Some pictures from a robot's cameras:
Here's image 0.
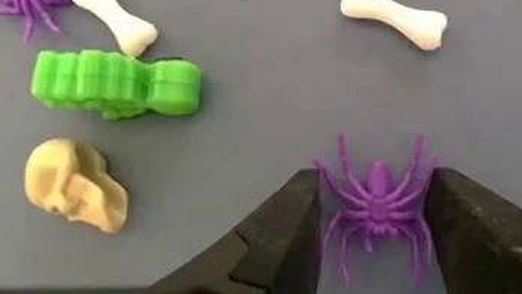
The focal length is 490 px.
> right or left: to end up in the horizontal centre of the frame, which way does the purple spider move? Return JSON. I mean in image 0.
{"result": "left"}
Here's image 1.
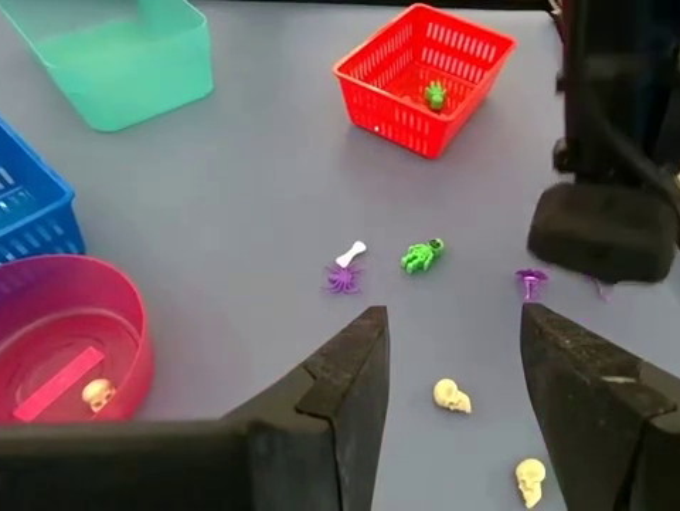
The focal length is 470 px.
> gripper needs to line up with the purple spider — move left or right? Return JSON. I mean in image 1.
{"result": "right"}
